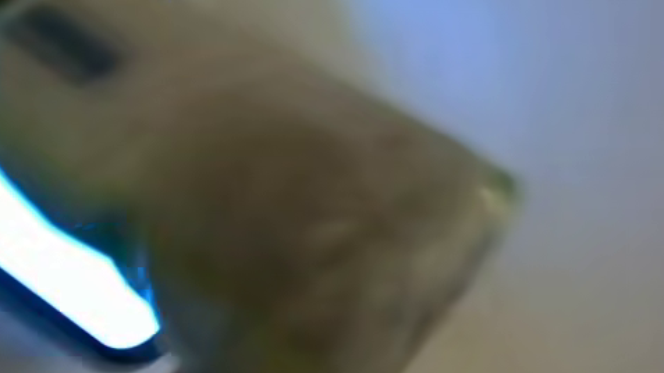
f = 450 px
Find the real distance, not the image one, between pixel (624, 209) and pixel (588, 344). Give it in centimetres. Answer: approximately 8.1 cm
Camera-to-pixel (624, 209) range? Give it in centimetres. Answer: approximately 18.3 cm
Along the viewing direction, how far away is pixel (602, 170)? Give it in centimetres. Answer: approximately 17.7 cm
